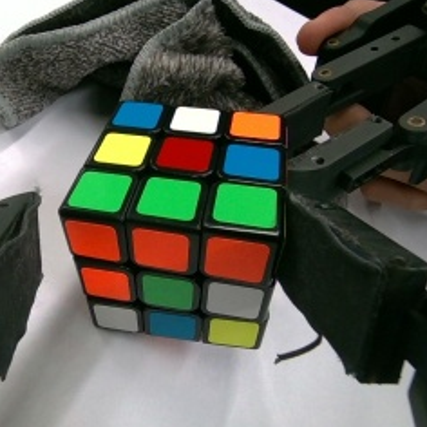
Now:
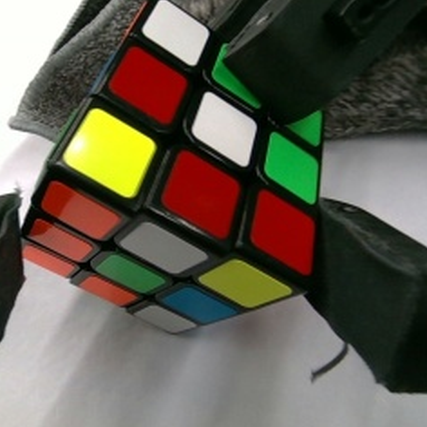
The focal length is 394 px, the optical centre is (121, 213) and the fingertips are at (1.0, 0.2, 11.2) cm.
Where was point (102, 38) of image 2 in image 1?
[82, 43]
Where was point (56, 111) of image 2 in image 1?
[10, 84]
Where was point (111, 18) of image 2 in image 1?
[96, 31]
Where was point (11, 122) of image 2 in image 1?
out of view
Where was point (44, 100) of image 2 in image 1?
[4, 69]
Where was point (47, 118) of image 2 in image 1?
[2, 87]
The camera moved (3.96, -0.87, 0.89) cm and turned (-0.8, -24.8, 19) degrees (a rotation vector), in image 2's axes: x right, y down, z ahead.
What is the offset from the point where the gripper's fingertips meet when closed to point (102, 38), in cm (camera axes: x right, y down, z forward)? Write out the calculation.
In image 1: (82, 43)
Lens distortion: small
Without the rotation = (82, 43) rotated by (0.8, 24.8, -19) degrees = (197, 27)
Parallax in x = 197 - 102 = 95 px
Pixels from centre = 197 - 121 = 76 px
Depth = (focal length * move right - pixels from centre * move ahead) / parallax = (394 * 3.96 - 76 * 0.89) / 95 = (1560.24 - 67.64) / 95 = 1492.6 / 95 = 15.7 cm
Right of the camera = (x - centre x) * depth / focal length = (102 - 121) * 15.7 / 394 = -0.8 cm
Down from the camera = (y - centre y) * depth / focal length = (38 - 213) * 15.7 / 394 = -7.0 cm
From the fingertips = (right, down, depth) - fingertips = (-0.8, -7.0, 15.7) - (1.0, 0.2, 11.2) = (-1.8, -7.2, 4.5) cm
Would the fingertips close on that exact spot? no
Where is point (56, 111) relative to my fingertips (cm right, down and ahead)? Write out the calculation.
In image 1: (10, 84)
Lens distortion: small
Without the rotation = (10, 84) rotated by (0.8, 24.8, -19) degrees = (145, 98)
Parallax in x = 145 - 56 = 89 px
Pixels from centre = 145 - 121 = 24 px
Depth = (focal length * move right - pixels from centre * move ahead) / parallax = (394 * 3.96 - 24 * 0.89) / 89 = (1560.24 - 21.36) / 89 = 1538.88 / 89 = 17.3 cm
Right of the camera = (x - centre x) * depth / focal length = (56 - 121) * 17.3 / 394 = -2.9 cm
Down from the camera = (y - centre y) * depth / focal length = (111 - 213) * 17.3 / 394 = -4.5 cm
From the fingertips = (right, down, depth) - fingertips = (-2.9, -4.5, 17.3) - (1.0, 0.2, 11.2) = (-3.9, -4.7, 6.1) cm
Would the fingertips close on that exact spot? no
